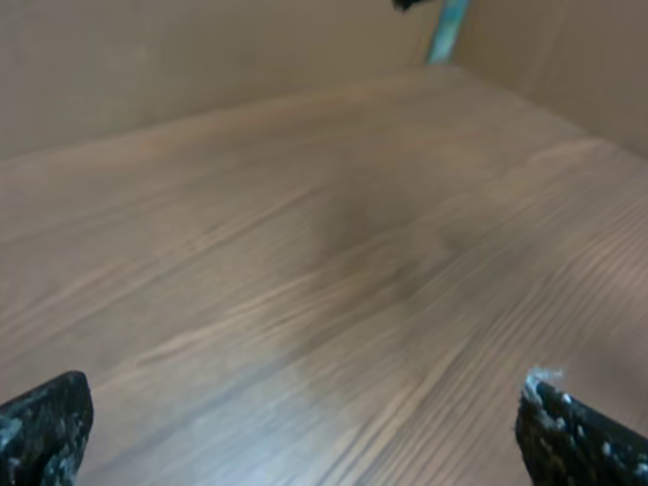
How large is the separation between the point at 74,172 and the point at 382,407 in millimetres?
478

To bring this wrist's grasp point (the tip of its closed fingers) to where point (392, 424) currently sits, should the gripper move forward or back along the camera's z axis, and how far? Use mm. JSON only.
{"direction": "forward", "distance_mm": 287}

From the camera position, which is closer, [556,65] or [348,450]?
[348,450]

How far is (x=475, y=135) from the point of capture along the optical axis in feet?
2.626

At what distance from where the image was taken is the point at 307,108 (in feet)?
2.558

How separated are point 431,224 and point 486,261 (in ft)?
0.278

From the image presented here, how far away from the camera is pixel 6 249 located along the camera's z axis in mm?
452

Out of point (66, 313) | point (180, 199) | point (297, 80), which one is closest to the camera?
point (66, 313)

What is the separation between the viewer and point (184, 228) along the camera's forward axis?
0.515 m

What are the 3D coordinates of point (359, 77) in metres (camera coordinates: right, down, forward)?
(0.074, -0.345, 0.918)

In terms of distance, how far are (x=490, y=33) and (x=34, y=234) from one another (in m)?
0.971

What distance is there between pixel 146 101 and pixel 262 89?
0.213m

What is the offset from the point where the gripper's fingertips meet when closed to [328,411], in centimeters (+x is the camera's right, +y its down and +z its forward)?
(0.8, 11.2, 28.6)

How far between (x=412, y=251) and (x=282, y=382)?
0.793ft

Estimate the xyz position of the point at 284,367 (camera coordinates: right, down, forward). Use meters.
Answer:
(-0.037, 0.115, 0.404)

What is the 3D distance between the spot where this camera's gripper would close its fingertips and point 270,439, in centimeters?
29.2

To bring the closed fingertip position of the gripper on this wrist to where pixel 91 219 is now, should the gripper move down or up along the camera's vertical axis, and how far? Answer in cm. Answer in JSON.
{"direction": "up", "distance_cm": 6.2}

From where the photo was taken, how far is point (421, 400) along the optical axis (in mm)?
402

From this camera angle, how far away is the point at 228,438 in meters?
0.350

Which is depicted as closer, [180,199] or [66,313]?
[66,313]

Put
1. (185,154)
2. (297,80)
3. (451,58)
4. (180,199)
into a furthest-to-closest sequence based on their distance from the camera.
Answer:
(451,58)
(297,80)
(185,154)
(180,199)

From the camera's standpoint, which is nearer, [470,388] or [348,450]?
[348,450]

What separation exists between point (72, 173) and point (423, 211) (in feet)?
1.538

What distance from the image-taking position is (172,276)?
461 mm

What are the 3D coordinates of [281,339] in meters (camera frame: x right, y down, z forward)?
(-0.042, 0.094, 0.426)

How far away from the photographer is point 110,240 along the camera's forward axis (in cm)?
48.4

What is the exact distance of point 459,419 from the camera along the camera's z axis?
395 millimetres
